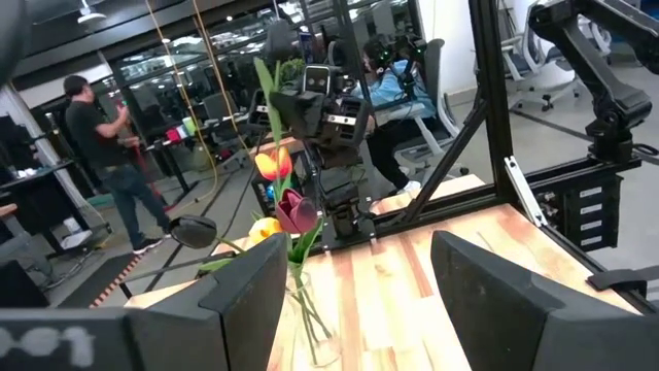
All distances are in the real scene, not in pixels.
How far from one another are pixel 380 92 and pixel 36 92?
4849 mm

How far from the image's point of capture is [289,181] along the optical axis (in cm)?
48.8

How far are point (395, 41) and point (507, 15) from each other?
8.499ft

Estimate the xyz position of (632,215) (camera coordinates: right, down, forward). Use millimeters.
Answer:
(1683, 152, 1843)

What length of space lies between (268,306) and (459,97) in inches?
173.47

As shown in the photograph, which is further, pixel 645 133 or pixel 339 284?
pixel 645 133

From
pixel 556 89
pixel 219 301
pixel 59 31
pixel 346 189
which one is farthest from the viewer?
pixel 59 31

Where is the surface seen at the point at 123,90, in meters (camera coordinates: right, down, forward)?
(-2.896, -1.366, 4.585)

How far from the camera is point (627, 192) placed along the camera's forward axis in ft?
6.696

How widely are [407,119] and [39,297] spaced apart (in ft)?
11.071

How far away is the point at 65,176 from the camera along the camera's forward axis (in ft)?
12.382

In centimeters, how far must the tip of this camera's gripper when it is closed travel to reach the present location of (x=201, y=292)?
5.6

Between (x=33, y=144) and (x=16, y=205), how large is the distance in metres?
0.838

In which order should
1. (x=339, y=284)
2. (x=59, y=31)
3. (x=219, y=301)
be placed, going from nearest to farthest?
(x=219, y=301) → (x=339, y=284) → (x=59, y=31)

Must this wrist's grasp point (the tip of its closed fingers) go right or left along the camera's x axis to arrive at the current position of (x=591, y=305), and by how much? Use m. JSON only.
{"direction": "right", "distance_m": 0.037}

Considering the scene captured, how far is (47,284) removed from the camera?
10.396 feet

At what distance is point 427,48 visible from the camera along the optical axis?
1857 millimetres

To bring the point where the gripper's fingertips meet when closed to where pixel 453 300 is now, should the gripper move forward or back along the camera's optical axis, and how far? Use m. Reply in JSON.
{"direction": "back", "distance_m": 0.019}

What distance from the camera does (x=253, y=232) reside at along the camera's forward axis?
1.022 feet

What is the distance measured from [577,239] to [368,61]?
1738 mm

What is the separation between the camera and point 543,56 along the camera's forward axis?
3501mm

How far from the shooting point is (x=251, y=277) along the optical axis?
73 mm

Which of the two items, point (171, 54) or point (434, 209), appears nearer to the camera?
point (434, 209)

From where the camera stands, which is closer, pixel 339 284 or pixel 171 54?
pixel 339 284

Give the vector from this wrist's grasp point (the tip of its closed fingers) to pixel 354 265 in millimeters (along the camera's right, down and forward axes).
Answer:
(38, 141, 590)

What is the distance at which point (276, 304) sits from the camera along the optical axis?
0.091 m

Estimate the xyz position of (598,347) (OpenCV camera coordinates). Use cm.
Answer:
(3.9, 2.3, 4.8)
